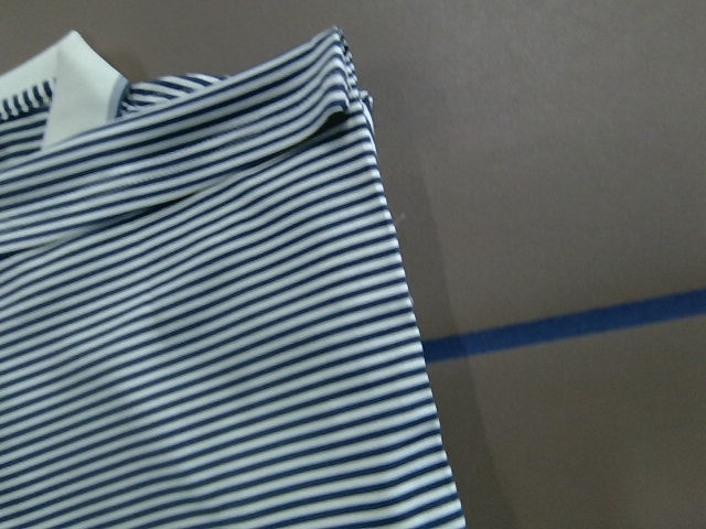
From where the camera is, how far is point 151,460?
23.6 centimetres

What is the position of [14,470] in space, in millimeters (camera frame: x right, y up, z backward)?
(-168, -103, -251)

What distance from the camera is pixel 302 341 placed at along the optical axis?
0.724 ft

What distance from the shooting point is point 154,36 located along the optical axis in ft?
0.856

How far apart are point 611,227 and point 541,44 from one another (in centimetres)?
8.5

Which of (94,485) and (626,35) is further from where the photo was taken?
(94,485)

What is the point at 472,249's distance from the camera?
22.0cm

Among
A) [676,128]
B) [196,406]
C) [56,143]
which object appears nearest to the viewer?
[676,128]

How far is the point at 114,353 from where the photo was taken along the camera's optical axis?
9.57 inches

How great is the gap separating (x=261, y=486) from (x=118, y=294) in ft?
0.372

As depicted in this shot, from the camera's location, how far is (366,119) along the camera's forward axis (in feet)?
0.739

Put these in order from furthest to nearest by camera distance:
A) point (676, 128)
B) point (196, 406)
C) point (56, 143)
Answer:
1. point (56, 143)
2. point (196, 406)
3. point (676, 128)

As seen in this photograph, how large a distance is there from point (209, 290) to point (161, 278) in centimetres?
2.6

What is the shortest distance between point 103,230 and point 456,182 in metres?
0.171

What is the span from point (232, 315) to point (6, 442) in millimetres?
138

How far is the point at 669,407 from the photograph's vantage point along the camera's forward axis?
19.7 centimetres

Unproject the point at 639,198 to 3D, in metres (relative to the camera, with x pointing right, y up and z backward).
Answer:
(0.116, 0.026, -0.208)

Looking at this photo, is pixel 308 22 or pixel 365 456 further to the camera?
pixel 308 22

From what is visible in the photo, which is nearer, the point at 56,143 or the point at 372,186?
the point at 372,186

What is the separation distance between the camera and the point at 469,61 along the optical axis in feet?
0.748

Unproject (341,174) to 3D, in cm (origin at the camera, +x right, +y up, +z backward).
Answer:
(-0.6, 3.9, -22.6)

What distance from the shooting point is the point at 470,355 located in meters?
0.215

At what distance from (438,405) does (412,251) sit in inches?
2.61
